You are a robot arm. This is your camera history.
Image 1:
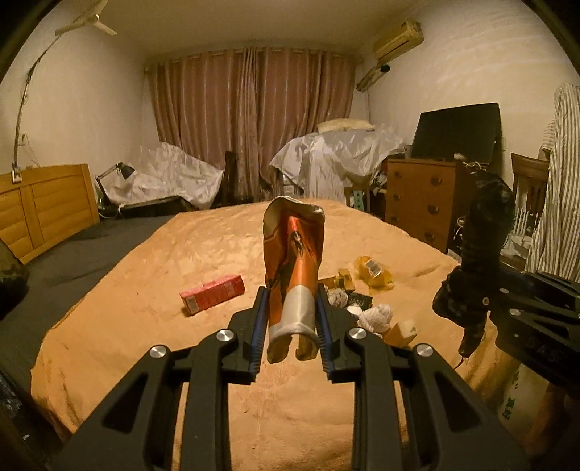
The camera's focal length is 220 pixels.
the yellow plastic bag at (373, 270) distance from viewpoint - 0.446 metres
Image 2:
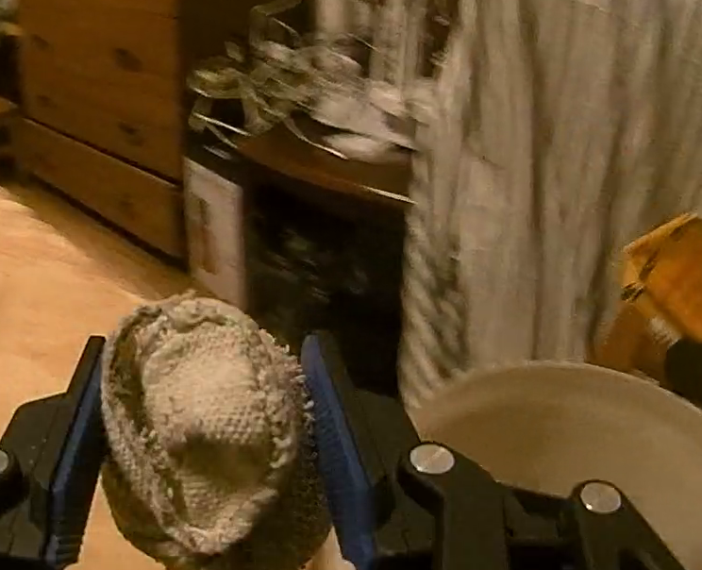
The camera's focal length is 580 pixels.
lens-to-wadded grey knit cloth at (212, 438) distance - 0.089 metres
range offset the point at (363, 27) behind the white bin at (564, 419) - 0.781 metres
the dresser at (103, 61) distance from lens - 1.216 metres
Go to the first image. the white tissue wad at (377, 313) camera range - 0.312 metres
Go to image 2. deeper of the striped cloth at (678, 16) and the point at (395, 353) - the point at (395, 353)
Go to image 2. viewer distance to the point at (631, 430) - 0.338 metres
